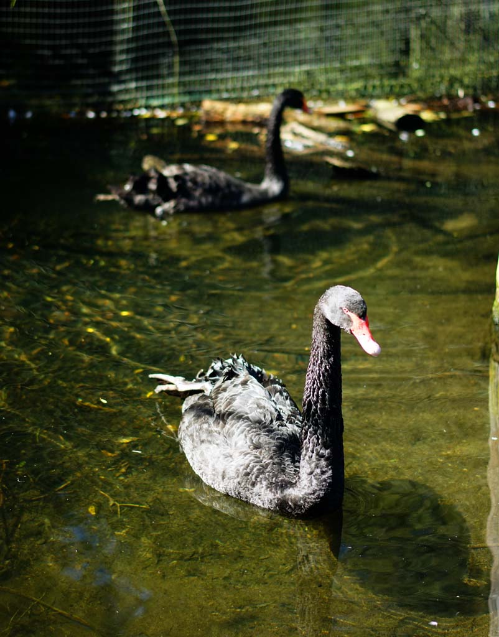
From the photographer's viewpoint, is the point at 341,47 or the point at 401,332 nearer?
the point at 401,332

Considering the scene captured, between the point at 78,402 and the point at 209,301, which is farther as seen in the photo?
the point at 209,301

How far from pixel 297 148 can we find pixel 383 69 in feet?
9.83

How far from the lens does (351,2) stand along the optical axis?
12.8 m

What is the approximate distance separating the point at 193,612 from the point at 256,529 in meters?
0.64

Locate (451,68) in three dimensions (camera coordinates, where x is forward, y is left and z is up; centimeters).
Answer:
(1258, -293, 363)

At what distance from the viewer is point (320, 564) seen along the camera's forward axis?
3.97m

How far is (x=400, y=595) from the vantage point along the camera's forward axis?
12.3 ft

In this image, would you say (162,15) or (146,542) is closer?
(146,542)

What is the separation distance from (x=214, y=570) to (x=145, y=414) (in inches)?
54.3

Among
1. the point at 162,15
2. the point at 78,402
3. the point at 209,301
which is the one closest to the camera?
the point at 78,402

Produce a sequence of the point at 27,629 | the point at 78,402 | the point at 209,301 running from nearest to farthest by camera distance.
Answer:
1. the point at 27,629
2. the point at 78,402
3. the point at 209,301

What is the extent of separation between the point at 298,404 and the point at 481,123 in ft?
24.1

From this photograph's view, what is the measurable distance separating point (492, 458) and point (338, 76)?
352 inches

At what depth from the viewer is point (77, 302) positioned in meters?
6.30

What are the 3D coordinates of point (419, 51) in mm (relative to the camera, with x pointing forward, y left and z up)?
(12648, -2474, 3899)

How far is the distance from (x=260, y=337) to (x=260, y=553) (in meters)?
2.13

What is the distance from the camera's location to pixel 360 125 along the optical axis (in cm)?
1127

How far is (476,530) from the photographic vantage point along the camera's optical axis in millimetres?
4184

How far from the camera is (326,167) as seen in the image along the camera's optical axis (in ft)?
32.2

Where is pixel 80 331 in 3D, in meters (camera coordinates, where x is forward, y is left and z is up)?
(5.90, 1.15, -0.09)

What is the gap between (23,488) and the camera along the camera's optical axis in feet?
14.4

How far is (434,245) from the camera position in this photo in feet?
24.6
